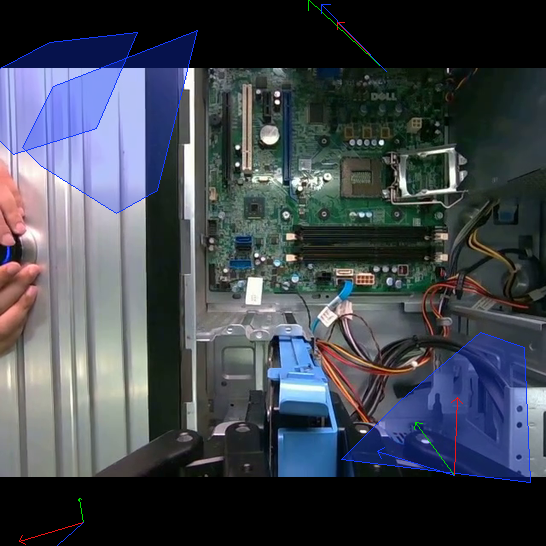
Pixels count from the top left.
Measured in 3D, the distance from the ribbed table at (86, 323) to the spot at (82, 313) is 1.1 cm.
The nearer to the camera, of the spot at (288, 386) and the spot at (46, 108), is the spot at (288, 386).
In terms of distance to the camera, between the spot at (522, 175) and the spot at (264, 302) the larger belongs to the spot at (264, 302).
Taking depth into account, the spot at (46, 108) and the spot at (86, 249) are 15.9 cm apart.
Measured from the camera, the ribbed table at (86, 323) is 37.0 cm away.
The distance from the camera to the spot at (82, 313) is 37.0 cm.
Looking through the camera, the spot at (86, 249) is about 36.9 cm away.
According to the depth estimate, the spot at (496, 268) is 35.9 cm from the camera.
